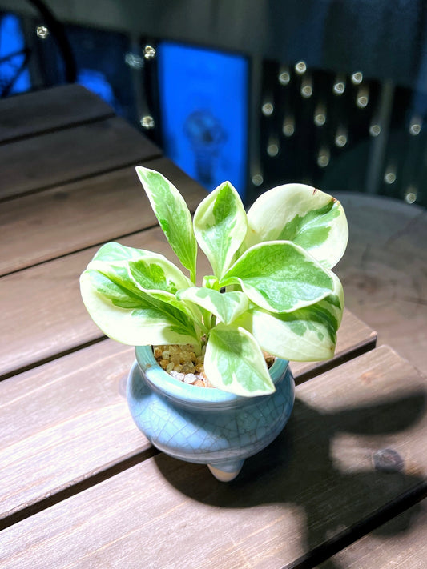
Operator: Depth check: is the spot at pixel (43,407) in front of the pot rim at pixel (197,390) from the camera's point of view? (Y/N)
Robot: N.
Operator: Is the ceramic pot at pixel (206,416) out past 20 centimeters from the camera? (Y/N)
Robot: Y.
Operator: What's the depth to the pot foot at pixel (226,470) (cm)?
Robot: 47.2
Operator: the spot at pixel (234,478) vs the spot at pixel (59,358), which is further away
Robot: spot at pixel (59,358)
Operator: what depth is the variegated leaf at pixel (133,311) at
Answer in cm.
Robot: 44.0
